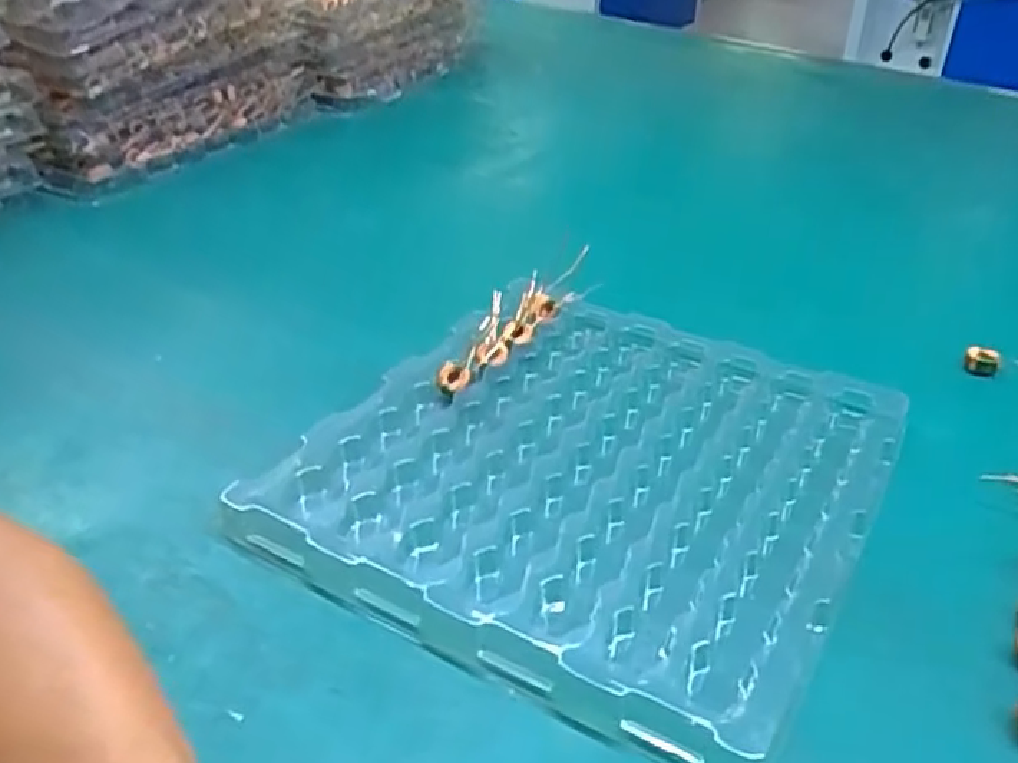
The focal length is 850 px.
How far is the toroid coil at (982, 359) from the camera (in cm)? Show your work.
Opposite edges: (963, 360), (1001, 360)
True size: about 2.7 cm
Size in pixels = 1001 - 963 = 38 px
Distance = focal length * true size / size in pixels = 850 * 2.7 / 38 = 60.4 cm
